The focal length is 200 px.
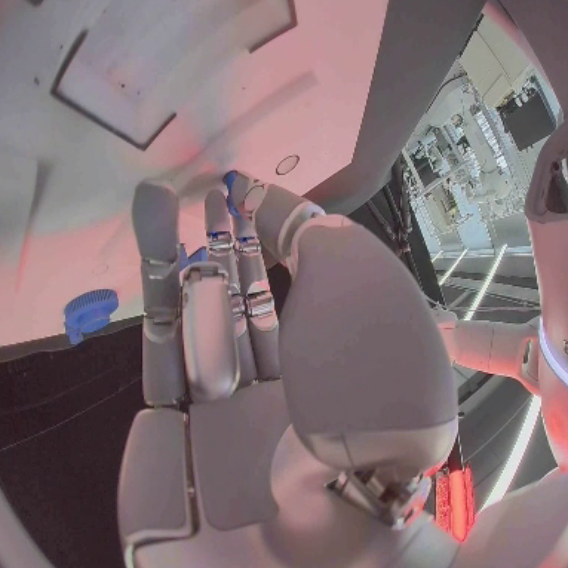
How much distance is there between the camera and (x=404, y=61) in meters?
0.100

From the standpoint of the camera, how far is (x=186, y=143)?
8.5cm

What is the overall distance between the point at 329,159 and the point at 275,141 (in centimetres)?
9.8

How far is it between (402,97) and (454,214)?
3672mm

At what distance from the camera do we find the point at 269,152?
0.128 meters

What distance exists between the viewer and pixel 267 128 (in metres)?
0.106

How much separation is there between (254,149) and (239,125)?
24 millimetres

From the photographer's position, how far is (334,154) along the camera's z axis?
0.193 meters

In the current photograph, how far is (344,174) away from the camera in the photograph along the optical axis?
0.869 ft

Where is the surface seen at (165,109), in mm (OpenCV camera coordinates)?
(-41, -46, 50)

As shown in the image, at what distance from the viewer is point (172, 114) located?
5.3cm

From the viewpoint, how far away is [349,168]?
0.825ft

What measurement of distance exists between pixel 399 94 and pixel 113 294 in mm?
334

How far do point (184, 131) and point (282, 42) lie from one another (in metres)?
0.056

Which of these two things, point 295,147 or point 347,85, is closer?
point 347,85

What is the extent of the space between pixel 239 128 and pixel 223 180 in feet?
0.125

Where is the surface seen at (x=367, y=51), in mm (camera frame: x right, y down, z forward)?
(51, -114, 82)

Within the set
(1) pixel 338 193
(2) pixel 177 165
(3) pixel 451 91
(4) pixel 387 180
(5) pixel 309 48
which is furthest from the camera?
(3) pixel 451 91

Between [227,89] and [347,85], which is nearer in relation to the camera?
[227,89]

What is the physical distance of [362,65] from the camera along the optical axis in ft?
0.304

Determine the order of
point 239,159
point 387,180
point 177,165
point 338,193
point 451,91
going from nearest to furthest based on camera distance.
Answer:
1. point 177,165
2. point 239,159
3. point 338,193
4. point 387,180
5. point 451,91

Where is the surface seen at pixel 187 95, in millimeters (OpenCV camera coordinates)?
(-35, -52, 52)

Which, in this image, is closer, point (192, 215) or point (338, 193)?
point (192, 215)
